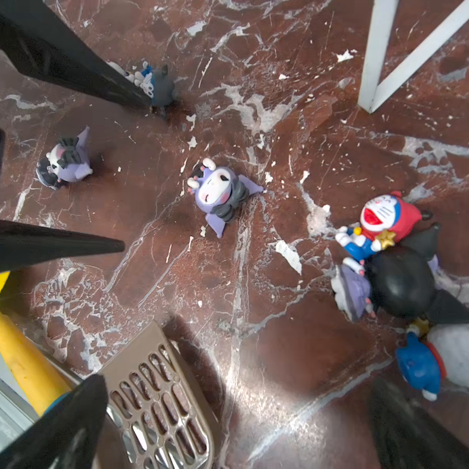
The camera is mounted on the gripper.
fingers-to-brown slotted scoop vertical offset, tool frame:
11.3 cm down.
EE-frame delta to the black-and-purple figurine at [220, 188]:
0.7 cm to the left / 3.1 cm up / 12.2 cm forward.
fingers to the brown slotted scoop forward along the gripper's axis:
5.6 cm.
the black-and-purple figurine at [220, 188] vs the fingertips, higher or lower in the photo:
Higher.
